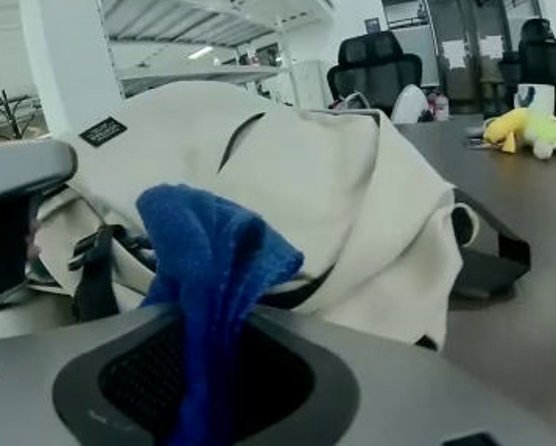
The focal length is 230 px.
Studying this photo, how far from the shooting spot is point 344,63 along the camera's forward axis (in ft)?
3.865

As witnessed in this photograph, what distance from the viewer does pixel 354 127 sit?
9.79 inches

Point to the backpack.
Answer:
(329, 191)

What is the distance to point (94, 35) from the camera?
1.484 feet

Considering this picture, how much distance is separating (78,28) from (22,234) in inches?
32.05

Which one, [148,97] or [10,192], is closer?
[10,192]

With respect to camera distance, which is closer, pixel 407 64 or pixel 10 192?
pixel 10 192

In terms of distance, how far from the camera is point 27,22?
1.034ft

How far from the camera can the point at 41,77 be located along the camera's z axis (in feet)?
1.359

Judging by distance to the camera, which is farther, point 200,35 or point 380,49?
point 200,35

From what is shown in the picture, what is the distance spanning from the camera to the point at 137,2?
27.70 inches

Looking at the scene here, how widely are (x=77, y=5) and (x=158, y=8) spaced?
2.243 feet

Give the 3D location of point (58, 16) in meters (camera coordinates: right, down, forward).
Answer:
(-0.617, -0.615, 0.328)

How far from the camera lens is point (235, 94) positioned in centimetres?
28.1

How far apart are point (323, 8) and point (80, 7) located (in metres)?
4.559

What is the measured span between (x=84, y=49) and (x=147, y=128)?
2.207 feet

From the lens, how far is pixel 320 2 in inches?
120.25

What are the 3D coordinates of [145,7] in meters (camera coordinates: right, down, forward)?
(-0.627, -1.135, 0.779)

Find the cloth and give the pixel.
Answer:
[206,283]
